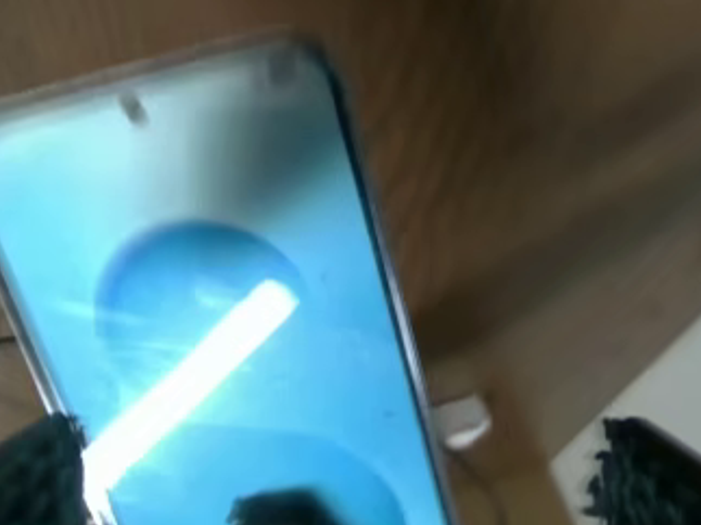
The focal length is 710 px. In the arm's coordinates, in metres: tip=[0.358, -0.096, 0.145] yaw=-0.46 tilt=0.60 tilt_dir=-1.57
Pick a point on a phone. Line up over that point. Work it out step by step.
Phone: pixel (163, 191)
Going straight down, the gripper lands at: (261, 212)
Gap right in the image ≈ -0.014 m
Gap up in the image ≈ 0.002 m
Image right, in the arm's axes = (cos(yaw), sin(yaw)) = (cos(-0.46), sin(-0.46)) = (0.896, -0.444)
Image up, in the arm's axes = (-sin(yaw), cos(yaw)) = (0.444, 0.896)
Move = gap right · image right + gap up · image up = -0.014 · (0.896, -0.444) + 0.002 · (0.444, 0.896) = (-0.012, 0.008) m
New position = tip + move = (0.358, -0.096) + (-0.012, 0.008) = (0.346, -0.088) m
Distance to move = √((-0.012)² + 0.008²) = 0.014 m
Lined up before moving (within 0.02 m)? 0.014 < 0.02, so yes
